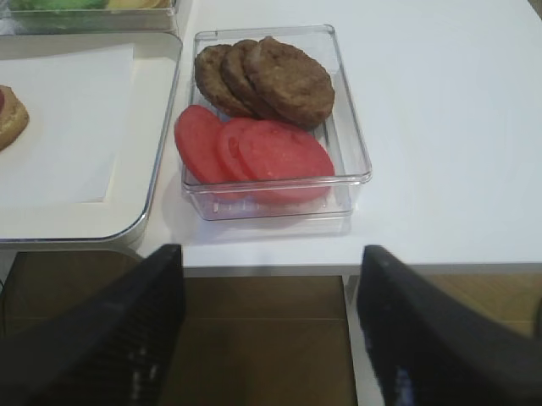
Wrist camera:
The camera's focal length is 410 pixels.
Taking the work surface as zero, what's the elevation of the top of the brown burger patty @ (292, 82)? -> 2.4 inches.
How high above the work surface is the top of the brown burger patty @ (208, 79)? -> 2.2 inches.
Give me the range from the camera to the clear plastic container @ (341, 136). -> 14.8 inches.
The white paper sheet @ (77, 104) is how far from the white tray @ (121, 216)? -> 6.0 inches.
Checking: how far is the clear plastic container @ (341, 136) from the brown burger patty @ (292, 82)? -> 2.6 inches.
